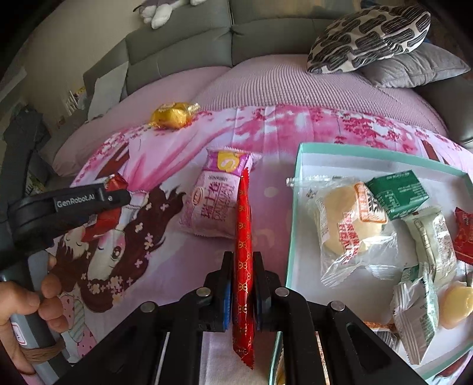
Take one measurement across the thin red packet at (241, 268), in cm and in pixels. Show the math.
Real span ≈ 1.0 cm
Edges: (234, 268), (253, 268)
Span in the image = 253 - 234 = 19 px
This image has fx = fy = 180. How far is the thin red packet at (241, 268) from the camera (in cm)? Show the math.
Distance = focal length * real span / span in the image = 180 * 1.0 / 19 = 9.5 cm
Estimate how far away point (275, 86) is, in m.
0.330
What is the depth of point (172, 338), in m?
0.048
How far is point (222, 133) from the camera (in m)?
0.264
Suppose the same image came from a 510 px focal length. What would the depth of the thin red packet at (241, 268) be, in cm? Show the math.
Distance = focal length * real span / span in the image = 510 * 1.0 / 19 = 26.8 cm
